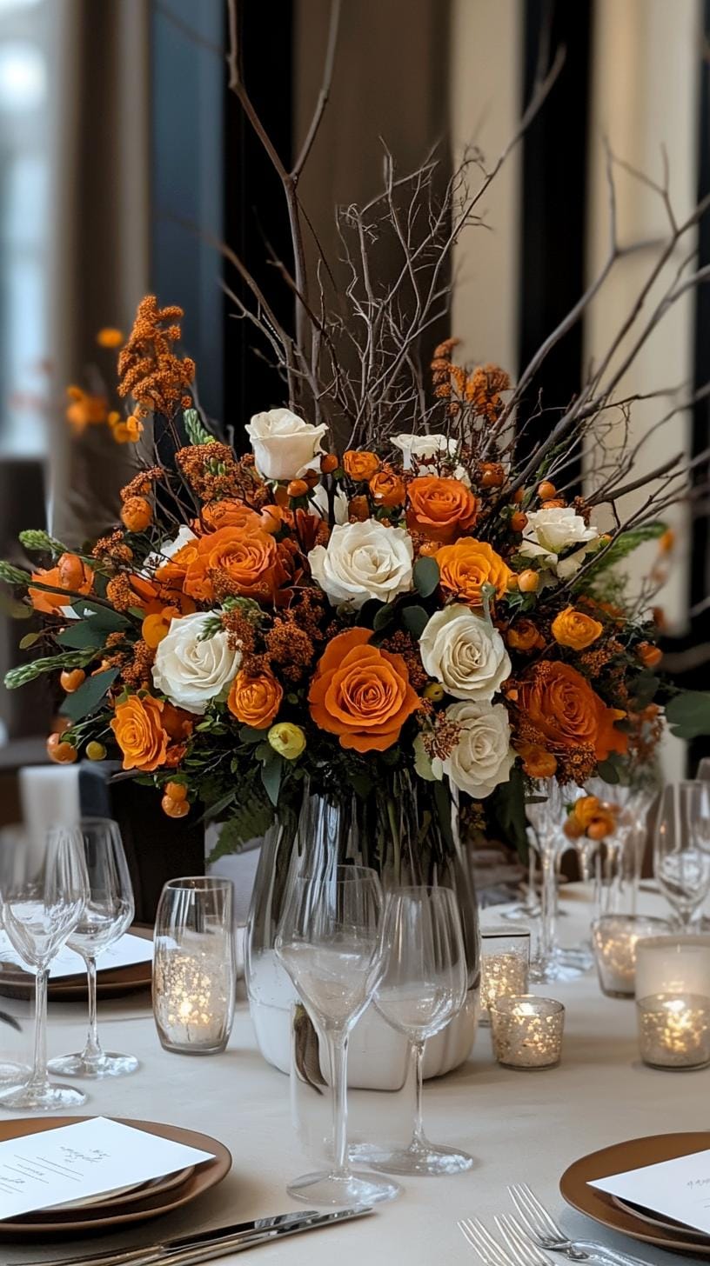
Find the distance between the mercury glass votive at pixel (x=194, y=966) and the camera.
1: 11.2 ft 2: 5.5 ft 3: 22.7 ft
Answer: 2
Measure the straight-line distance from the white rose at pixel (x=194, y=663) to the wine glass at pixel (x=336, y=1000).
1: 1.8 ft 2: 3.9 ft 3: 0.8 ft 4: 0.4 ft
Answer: 3
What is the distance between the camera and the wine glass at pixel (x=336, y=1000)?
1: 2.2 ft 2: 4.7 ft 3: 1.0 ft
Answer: 2
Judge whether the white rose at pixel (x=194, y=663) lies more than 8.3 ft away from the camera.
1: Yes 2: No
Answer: 2
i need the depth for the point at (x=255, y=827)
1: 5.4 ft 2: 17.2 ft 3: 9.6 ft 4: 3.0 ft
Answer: 1
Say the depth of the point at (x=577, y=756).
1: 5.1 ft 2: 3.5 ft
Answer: 1
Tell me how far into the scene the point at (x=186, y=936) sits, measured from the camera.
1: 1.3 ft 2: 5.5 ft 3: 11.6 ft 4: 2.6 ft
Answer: 2
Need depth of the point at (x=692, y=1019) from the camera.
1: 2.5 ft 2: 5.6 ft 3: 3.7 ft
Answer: 2
